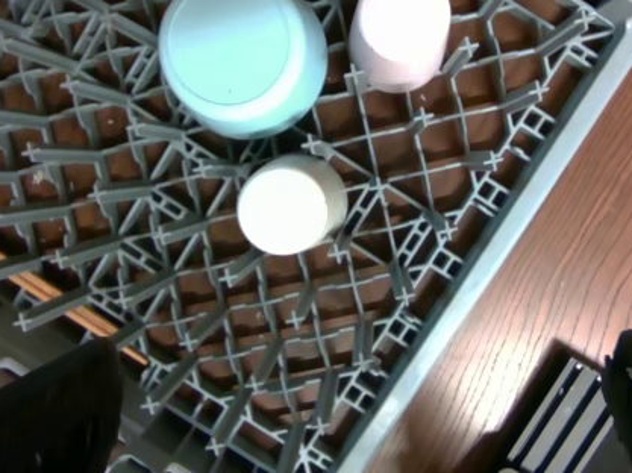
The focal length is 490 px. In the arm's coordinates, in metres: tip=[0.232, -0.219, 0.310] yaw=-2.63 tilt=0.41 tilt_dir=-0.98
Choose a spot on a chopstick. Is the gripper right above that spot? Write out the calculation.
Chopstick: at (38, 288)
Going straight down, the gripper lands at: (371, 231)
Gap right in the picture ≈ -0.281 m
Gap up in the picture ≈ -0.052 m
Picture right, in the arm's axes = (cos(yaw), sin(yaw)) = (cos(-2.63), sin(-2.63)) = (-0.872, -0.490)
Picture up, in the arm's axes = (-sin(yaw), cos(yaw)) = (0.490, -0.872)
Move = gap right × picture right + gap up × picture up = -0.281 × (-0.872, -0.490) + (-0.052) × (0.490, -0.872) = (0.220, 0.183) m
Target = tip + move = (0.232, -0.219) + (0.220, 0.183) = (0.452, -0.036) m
Length of the move = √(0.220² + 0.183²) = 0.286 m
Lined up (within 0.02 m)? 0.286 ≥ 0.02, so no
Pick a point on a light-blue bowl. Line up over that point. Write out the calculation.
Light-blue bowl: at (241, 32)
Going straight down, the gripper lands at: (371, 231)
Gap right in the picture ≈ -0.084 m
Gap up in the picture ≈ 0.135 m
Picture right, in the arm's axes = (cos(yaw), sin(yaw)) = (cos(-2.63), sin(-2.63)) = (-0.872, -0.490)
Picture up, in the arm's axes = (-sin(yaw), cos(yaw)) = (0.490, -0.872)
Move = gap right × picture right + gap up × picture up = -0.084 × (-0.872, -0.490) + 0.135 × (0.490, -0.872) = (0.139, -0.077) m
Target = tip + move = (0.232, -0.219) + (0.139, -0.077) = (0.371, -0.296) m
Length of the move = √(0.139² + (-0.077)²) = 0.159 m
Lined up before moving (within 0.02 m)? 0.159 ≥ 0.02, so no
